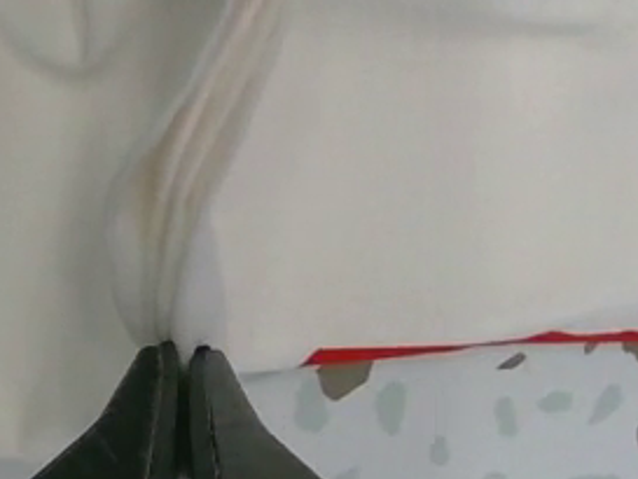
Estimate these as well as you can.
Between the thin red strip at (632, 337) and pixel (442, 66), the more distant from the lens is the thin red strip at (632, 337).
The image puts pixel (608, 117) at a depth of 26.3 cm.
The camera is separated from pixel (290, 412) by 26.4 cm.
